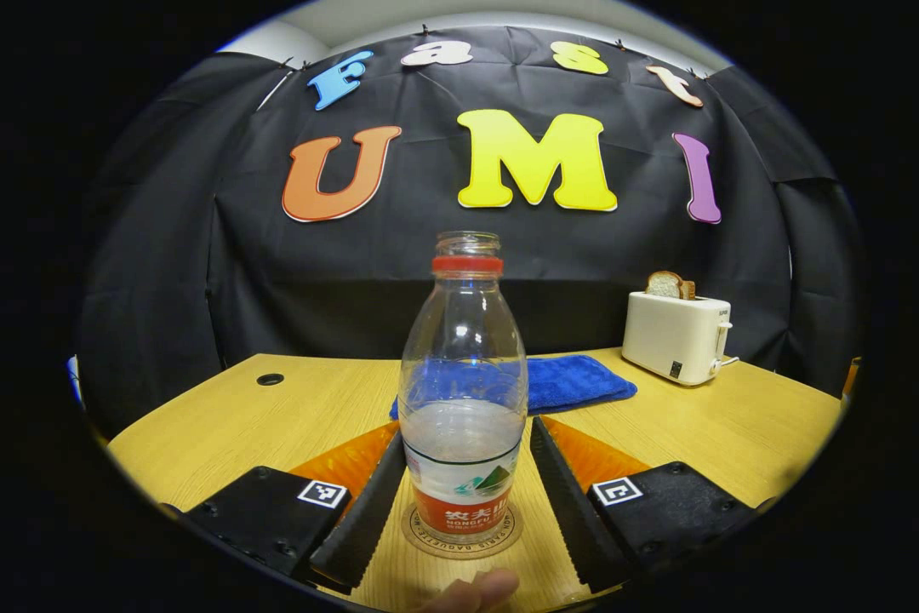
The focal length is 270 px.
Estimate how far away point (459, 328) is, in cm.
10.3
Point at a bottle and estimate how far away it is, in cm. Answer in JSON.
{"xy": [463, 390], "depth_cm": 10.0}
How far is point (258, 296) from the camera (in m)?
0.490
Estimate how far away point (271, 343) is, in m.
0.514
